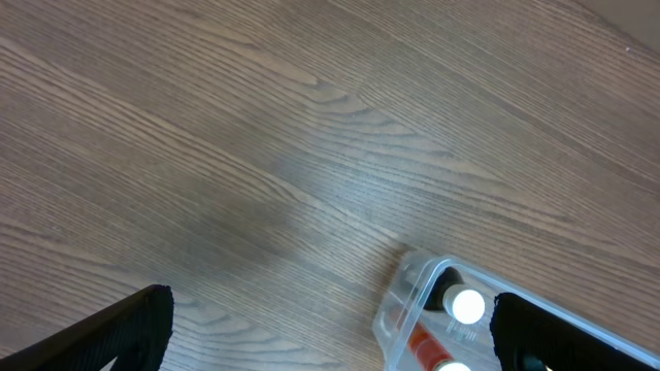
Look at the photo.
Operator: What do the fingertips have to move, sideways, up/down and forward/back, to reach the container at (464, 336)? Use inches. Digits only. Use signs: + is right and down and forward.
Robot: [+6.5, +10.8, +8.5]
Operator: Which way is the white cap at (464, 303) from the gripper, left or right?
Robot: right
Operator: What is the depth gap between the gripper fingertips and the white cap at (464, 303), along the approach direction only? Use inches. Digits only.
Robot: 5.6
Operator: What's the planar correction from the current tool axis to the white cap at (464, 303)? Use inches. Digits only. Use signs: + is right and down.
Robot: [+4.5, +5.7]
